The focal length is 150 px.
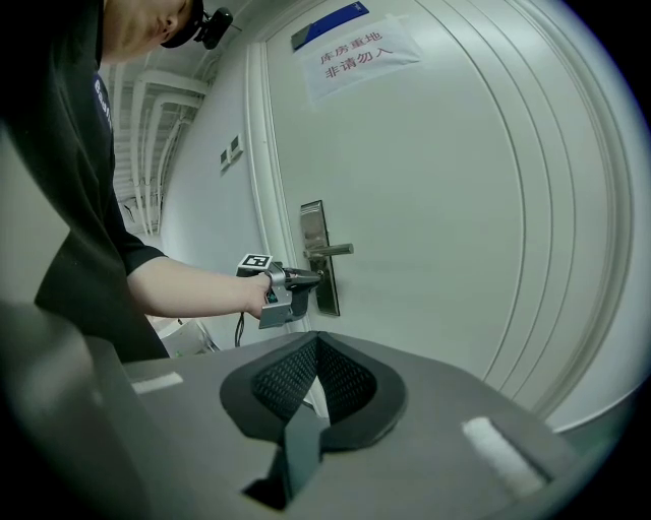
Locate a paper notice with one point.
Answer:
[355, 56]

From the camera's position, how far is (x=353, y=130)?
29.5 centimetres

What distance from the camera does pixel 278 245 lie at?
0.49 m

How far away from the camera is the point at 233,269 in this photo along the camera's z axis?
0.73 meters

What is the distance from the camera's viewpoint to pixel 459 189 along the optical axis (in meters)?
0.23

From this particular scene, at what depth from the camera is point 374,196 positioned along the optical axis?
0.32 m

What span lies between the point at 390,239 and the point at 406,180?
0.13m

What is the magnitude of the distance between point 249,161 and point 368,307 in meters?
0.60

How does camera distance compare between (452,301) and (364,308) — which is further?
(364,308)

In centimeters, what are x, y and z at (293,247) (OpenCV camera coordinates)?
(-10.0, -3.4, 47.6)

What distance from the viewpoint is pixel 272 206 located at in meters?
0.46

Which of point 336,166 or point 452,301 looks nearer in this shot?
point 452,301

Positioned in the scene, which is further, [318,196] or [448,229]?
[318,196]

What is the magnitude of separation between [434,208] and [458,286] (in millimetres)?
174

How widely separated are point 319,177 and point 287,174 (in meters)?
0.12

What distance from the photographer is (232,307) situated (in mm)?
255

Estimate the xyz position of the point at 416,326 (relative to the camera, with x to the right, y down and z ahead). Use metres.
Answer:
(0.228, 0.172, 0.333)

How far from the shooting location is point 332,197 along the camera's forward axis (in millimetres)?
372
